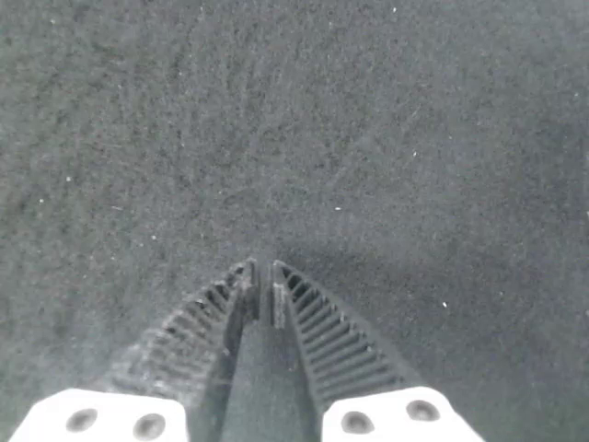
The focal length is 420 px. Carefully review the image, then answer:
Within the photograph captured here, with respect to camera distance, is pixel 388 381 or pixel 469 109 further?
pixel 469 109

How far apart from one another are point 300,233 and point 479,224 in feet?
0.194

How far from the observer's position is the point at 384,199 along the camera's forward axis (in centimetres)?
13.7

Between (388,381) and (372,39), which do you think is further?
(372,39)

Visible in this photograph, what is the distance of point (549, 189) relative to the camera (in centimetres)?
14.1

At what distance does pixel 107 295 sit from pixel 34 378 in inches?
1.33

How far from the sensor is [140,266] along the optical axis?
134mm

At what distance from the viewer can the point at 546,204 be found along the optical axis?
5.55 inches

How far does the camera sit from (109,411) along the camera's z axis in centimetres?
7.1

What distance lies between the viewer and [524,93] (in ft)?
0.468

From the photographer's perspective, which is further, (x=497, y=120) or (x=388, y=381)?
(x=497, y=120)

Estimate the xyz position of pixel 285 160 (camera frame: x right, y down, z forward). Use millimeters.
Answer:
(-1, -18, 138)

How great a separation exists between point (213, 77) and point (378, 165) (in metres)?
0.062

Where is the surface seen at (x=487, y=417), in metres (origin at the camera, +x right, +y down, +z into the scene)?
(0.062, 0.064, 0.132)

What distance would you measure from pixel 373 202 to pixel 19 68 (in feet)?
0.407

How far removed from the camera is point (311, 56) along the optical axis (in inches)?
5.52

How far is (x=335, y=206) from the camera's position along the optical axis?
13.7 centimetres

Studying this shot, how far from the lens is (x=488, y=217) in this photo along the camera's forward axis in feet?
0.454

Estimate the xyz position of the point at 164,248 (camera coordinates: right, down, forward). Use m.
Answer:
(-0.040, 0.011, 0.135)

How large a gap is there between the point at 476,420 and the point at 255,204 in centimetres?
9.7

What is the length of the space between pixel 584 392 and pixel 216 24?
0.170 meters
